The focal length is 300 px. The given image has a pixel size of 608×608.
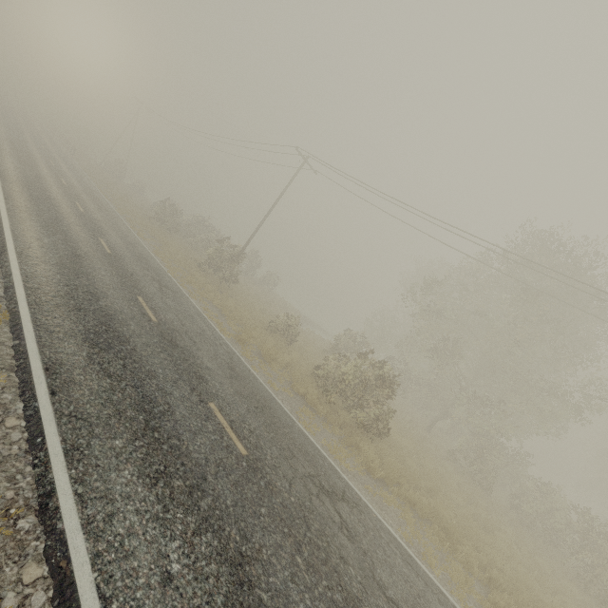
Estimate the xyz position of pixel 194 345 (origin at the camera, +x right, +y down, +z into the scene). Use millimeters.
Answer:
(-3891, 1466, 10781)

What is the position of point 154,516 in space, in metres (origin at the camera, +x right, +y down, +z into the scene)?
(-2.29, 3.25, 4.65)

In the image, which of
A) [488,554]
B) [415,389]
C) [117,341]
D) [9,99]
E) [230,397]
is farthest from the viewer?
[9,99]

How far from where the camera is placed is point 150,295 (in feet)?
40.5

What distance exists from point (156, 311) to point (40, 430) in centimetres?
687

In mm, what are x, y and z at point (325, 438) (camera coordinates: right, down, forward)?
(776, 4878, 11031)

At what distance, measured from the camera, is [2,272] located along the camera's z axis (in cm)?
805

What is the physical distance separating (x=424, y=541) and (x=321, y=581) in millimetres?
5615

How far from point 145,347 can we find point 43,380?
3.03m

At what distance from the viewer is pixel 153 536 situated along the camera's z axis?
14.4ft

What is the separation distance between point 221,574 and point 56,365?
16.4ft

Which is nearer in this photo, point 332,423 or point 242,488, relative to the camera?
point 242,488

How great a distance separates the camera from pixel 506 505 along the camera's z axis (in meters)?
17.0

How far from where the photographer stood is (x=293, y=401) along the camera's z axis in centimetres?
1257

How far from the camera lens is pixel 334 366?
16109mm

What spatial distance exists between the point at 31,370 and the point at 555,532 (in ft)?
74.3

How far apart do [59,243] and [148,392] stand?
8.39m

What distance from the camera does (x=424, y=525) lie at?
10086 mm

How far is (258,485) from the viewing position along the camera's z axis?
6.52 m

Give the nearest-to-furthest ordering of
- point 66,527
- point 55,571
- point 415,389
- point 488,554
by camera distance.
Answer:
1. point 55,571
2. point 66,527
3. point 488,554
4. point 415,389

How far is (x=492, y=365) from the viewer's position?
62.8 ft

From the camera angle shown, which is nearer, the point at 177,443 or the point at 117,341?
the point at 177,443

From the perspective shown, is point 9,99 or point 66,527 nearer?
point 66,527
